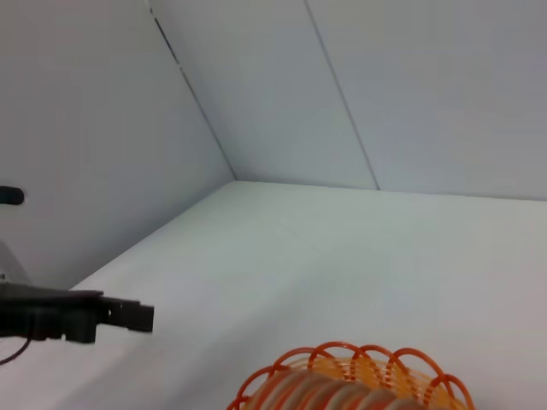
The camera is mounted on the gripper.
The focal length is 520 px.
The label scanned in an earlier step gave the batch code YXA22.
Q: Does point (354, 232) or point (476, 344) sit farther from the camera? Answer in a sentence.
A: Checking point (354, 232) against point (476, 344), the farther from the camera turns out to be point (354, 232).
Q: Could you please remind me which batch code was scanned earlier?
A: Batch code YXA22.
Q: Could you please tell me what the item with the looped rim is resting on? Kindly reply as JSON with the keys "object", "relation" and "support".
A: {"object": "orange basket", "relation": "on", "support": "white surface"}
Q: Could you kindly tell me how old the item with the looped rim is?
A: I'm sorry, but its age can't be told from the photo.
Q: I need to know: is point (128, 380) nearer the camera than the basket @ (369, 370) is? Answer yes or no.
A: No.
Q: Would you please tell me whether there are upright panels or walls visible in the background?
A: Yes, there are upright panels in the background.
